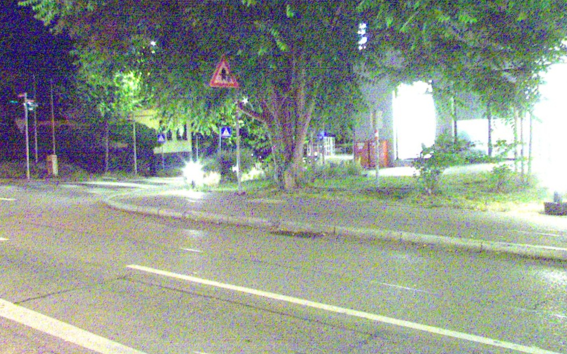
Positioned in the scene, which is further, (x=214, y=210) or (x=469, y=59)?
(x=469, y=59)

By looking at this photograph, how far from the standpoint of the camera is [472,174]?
57.1 ft

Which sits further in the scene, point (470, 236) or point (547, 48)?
point (547, 48)

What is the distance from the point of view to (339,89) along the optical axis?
10.9 metres

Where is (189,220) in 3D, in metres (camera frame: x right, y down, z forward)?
(-1.83, 0.81, 10.27)

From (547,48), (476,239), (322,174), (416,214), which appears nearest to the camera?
(476,239)

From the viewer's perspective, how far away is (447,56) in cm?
1280

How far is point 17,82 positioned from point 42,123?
14645 millimetres

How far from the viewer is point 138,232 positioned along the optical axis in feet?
28.8

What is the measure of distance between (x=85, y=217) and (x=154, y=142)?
29.1m

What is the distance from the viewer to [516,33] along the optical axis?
42.4 ft

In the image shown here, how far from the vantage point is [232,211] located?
1020 centimetres

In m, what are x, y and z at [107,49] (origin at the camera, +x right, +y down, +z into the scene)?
(-3.86, -2.70, 11.36)

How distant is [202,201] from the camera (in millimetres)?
11750

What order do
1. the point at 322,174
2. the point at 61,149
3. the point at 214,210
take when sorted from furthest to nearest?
1. the point at 61,149
2. the point at 322,174
3. the point at 214,210

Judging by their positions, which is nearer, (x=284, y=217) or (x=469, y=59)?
(x=284, y=217)

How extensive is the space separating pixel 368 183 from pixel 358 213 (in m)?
6.51

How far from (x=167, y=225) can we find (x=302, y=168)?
4.73 meters

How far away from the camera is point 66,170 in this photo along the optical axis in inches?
1411

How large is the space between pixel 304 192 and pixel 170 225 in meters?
3.87

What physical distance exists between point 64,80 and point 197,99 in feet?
63.9

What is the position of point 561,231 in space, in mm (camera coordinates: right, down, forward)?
(3755, 711, 7600)

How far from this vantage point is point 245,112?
1388cm
